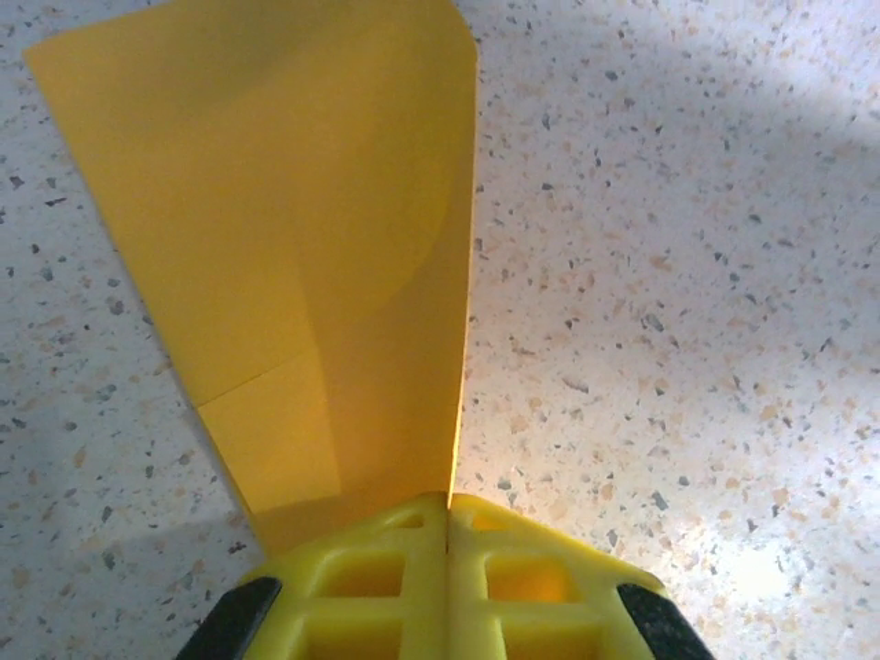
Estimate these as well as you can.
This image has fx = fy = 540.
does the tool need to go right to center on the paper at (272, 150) No.
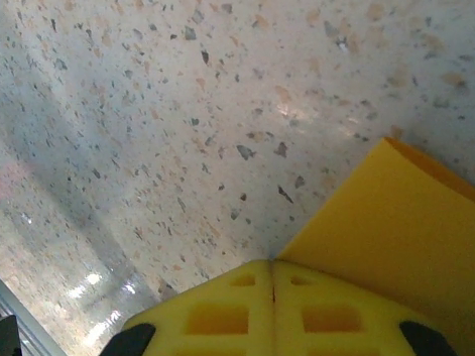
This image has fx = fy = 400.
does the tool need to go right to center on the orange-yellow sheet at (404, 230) Yes.
